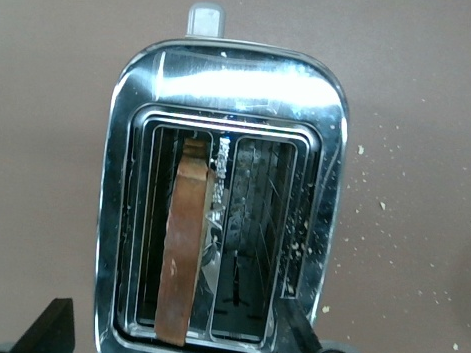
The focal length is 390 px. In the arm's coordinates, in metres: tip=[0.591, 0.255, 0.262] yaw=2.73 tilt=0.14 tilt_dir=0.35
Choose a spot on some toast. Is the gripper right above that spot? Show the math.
Toast: pixel (184, 243)
Going straight down, the gripper lands at: (187, 269)
Offset right in the picture: about -0.002 m
Offset up in the picture: about 0.014 m
Picture right, in the arm's axes = (cos(yaw), sin(yaw)) = (cos(2.73), sin(2.73)) = (-0.916, 0.400)
Picture up, in the arm's axes = (-sin(yaw), cos(yaw)) = (-0.400, -0.916)
Move = offset right * picture right + offset up * picture up = -0.002 * (-0.916, 0.400) + 0.014 * (-0.400, -0.916) = (-0.004, -0.014) m
Target = tip + move = (0.591, 0.255) + (-0.004, -0.014) = (0.587, 0.241) m
Length of the move = sqrt((-0.004)^2 + (-0.014)^2) = 0.015 m
Lined up (within 0.02 m)? 0.015 < 0.02, so yes
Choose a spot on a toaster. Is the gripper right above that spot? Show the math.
Toaster: pixel (222, 220)
Going straight down, the gripper lands at: (187, 269)
Offset right in the picture: about 0.015 m
Offset up in the picture: about 0.010 m
Picture right, in the arm's axes = (cos(yaw), sin(yaw)) = (cos(2.73), sin(2.73)) = (-0.916, 0.400)
Picture up, in the arm's axes = (-sin(yaw), cos(yaw)) = (-0.400, -0.916)
Move = offset right * picture right + offset up * picture up = 0.015 * (-0.916, 0.400) + 0.010 * (-0.400, -0.916) = (-0.018, -0.003) m
Target = tip + move = (0.591, 0.255) + (-0.018, -0.003) = (0.573, 0.252) m
Length of the move = sqrt((-0.018)^2 + (-0.003)^2) = 0.018 m
Lined up (within 0.02 m)? 0.018 < 0.02, so yes
